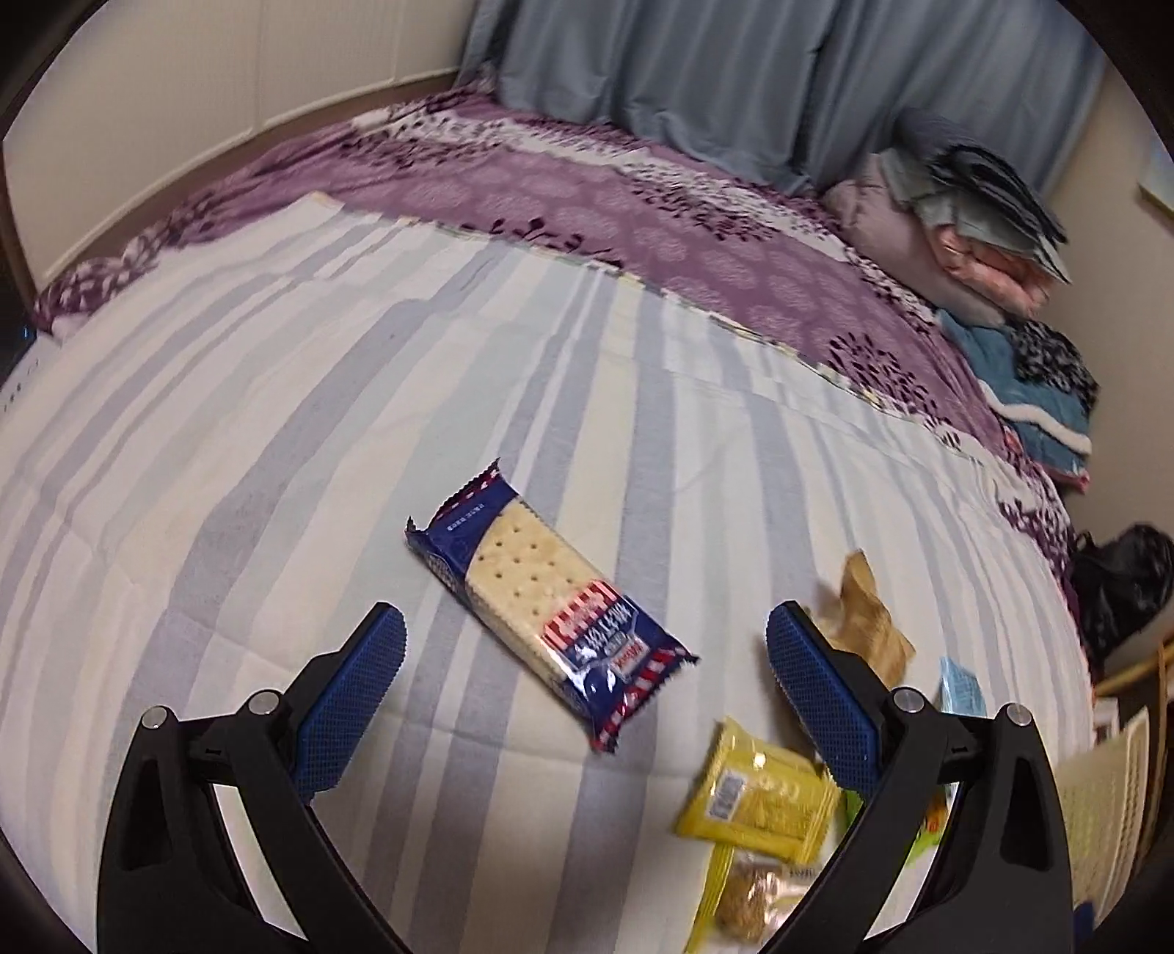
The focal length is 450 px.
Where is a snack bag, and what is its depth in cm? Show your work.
Location: (544, 601)
Opposite edges: (504, 642), (585, 559)
Size in the image = sqrt((585 - 504)^2 + (642 - 559)^2) = 116 px
Actual size: about 4.6 cm
Distance = focal length * actual size / size in the image = 450 * 4.6 / 116 = 17.8 cm
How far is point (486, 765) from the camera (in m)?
0.14
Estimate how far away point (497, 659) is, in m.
0.17
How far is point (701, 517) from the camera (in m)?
0.24
